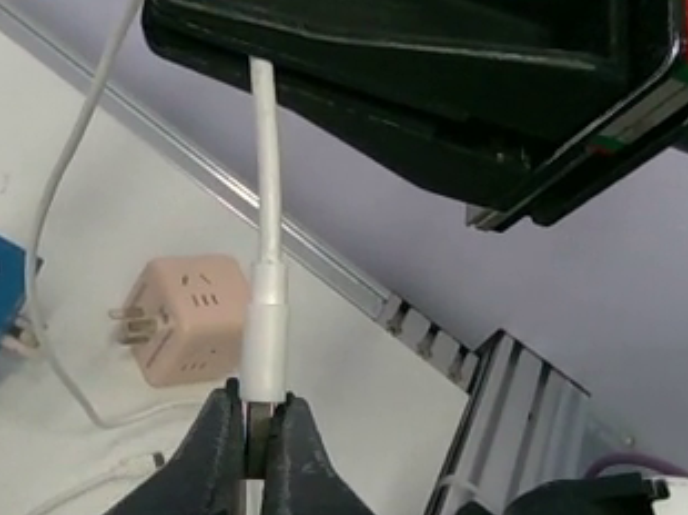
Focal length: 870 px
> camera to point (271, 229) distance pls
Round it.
Roughly 14cm from the viewpoint.
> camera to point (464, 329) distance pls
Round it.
Roughly 73cm from the viewpoint.
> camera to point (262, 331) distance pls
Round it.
Roughly 14cm from the viewpoint.
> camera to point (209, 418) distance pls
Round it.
Roughly 13cm from the viewpoint.
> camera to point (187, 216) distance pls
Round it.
Roughly 61cm from the viewpoint.
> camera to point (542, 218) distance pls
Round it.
Roughly 19cm from the viewpoint.
